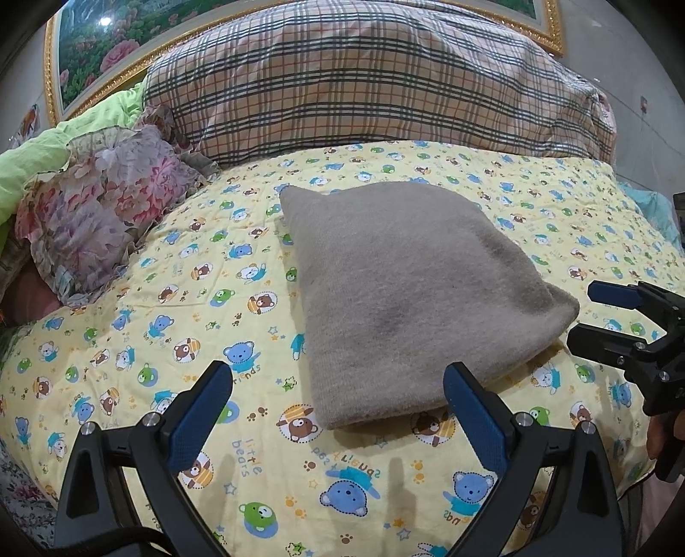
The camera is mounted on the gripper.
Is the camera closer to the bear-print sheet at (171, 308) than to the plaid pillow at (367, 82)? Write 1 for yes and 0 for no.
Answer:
1
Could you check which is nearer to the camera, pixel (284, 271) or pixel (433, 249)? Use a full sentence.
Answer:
Between pixel (284, 271) and pixel (433, 249), the one more in the foreground is pixel (433, 249).
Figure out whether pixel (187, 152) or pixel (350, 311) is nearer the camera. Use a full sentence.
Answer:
The nearer to the camera, of pixel (350, 311) and pixel (187, 152), is pixel (350, 311).
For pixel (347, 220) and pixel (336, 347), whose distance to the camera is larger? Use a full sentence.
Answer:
Seen from the camera, of pixel (347, 220) and pixel (336, 347) the further one is pixel (347, 220).
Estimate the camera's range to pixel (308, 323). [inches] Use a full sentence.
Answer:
Measured from the camera, pixel (308, 323) is 7 inches away.
